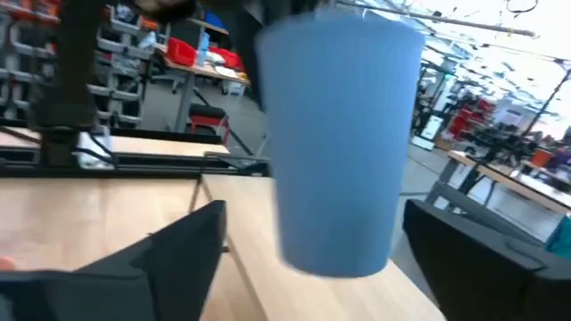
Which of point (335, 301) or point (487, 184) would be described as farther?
point (487, 184)

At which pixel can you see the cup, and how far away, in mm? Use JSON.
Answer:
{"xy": [339, 142], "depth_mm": 121}

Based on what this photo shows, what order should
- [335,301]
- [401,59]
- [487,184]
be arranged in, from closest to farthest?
[401,59]
[335,301]
[487,184]

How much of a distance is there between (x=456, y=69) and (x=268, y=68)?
5.853m

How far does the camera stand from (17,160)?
0.492 metres

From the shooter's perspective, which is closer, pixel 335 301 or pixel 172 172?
pixel 335 301

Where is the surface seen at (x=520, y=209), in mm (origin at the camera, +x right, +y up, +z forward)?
(2498, -502, 3044)

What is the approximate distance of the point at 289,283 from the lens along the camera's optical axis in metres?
0.270

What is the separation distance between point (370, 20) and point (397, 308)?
280 millimetres

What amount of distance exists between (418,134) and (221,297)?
580.8 centimetres

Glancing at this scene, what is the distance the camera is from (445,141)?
525.2cm

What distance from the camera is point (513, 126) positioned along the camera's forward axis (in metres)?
4.563

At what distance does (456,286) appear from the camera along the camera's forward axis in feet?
0.255

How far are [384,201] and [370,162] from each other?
21 millimetres

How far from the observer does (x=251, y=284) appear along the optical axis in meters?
0.256

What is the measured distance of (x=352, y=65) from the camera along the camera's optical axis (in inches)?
4.47

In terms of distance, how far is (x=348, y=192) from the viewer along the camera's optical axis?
126 millimetres

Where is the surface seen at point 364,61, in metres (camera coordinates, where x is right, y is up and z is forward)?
(0.031, 0.040, 0.113)
